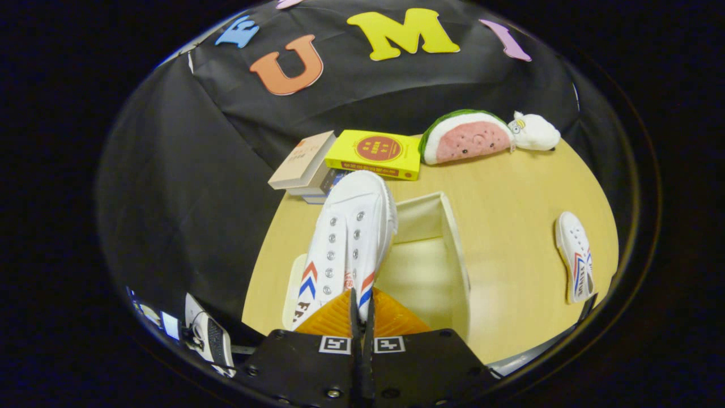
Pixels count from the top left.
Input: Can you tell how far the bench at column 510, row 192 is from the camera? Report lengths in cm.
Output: About 34.9cm
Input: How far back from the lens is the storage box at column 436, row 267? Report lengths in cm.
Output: About 30.1cm
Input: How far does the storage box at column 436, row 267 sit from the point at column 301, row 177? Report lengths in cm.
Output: About 40.9cm
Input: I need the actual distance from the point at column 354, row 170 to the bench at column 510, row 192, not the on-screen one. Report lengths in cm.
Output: About 42.6cm
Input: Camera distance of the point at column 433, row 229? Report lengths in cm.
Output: About 30.4cm
